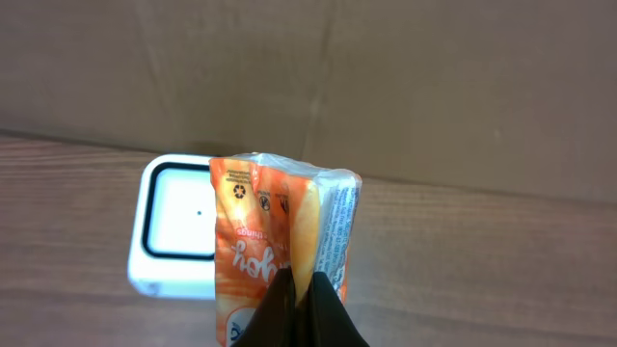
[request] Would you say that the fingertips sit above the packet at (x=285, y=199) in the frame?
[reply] No.
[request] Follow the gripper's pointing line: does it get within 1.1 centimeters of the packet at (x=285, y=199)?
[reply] no
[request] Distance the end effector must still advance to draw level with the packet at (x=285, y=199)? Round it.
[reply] Something like 1 centimeter.
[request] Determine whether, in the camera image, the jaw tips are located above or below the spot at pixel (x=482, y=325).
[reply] In the camera image, the jaw tips are above the spot at pixel (x=482, y=325).
